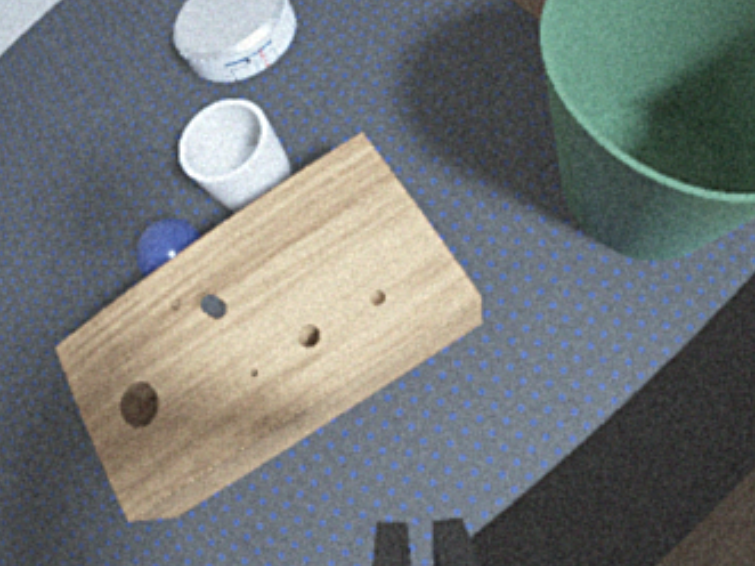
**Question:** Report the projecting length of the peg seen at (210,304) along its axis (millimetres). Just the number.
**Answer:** 10

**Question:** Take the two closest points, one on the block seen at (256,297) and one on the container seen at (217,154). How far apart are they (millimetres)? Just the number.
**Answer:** 22

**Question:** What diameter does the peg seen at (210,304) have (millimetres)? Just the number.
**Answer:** 11

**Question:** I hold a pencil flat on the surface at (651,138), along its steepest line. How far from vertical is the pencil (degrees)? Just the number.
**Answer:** 90

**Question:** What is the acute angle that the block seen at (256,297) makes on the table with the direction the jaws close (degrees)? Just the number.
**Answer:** 30

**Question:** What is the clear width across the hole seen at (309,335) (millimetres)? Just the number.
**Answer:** 12

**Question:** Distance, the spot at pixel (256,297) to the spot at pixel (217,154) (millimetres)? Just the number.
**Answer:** 126

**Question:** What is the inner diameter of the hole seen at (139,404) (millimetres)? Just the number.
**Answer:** 25

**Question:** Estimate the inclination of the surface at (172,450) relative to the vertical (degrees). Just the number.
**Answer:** 90

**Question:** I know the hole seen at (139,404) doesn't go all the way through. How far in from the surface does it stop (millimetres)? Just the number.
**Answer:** 32

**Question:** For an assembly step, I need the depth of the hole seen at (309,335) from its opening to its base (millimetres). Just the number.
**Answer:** 16

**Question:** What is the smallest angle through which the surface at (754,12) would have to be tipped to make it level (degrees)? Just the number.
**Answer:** 81

